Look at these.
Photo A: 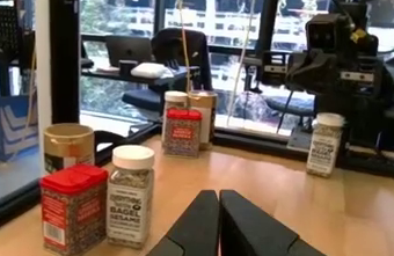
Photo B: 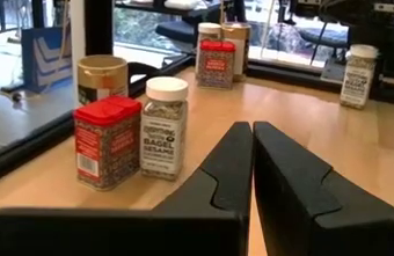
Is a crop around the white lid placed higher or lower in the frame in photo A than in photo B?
lower
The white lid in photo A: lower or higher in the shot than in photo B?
lower
